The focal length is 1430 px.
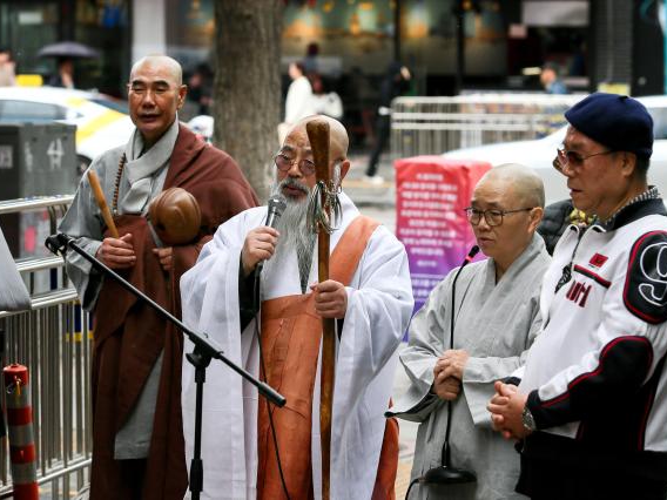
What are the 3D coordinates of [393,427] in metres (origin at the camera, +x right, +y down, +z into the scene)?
(0.21, 0.61, 4.88)

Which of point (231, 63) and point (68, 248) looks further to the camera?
point (231, 63)

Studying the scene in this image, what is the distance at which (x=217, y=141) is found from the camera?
35.6 ft

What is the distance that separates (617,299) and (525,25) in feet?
76.6

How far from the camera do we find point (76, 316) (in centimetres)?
644

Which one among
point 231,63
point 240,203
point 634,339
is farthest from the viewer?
point 231,63

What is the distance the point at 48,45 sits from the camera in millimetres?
27251

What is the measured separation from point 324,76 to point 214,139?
15675mm

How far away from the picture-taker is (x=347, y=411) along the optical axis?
4.61 meters

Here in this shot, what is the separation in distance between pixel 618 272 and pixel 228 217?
7.22ft

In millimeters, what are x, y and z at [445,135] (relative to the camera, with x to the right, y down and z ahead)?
(1535, -1567, 19603)

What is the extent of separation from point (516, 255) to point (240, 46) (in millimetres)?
6535

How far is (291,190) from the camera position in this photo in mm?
4663

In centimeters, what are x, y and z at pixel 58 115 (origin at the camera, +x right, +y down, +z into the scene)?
(-325, -159, 1689)

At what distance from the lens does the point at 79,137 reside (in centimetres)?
1605

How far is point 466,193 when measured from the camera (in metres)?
9.70

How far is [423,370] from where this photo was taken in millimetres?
4439

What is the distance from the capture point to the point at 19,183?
8.72m

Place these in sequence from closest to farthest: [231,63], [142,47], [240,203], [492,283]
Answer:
[492,283]
[240,203]
[231,63]
[142,47]

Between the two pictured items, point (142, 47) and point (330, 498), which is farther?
point (142, 47)

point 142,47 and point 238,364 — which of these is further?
point 142,47

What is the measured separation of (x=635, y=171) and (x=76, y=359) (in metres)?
3.32

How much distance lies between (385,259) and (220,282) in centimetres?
55
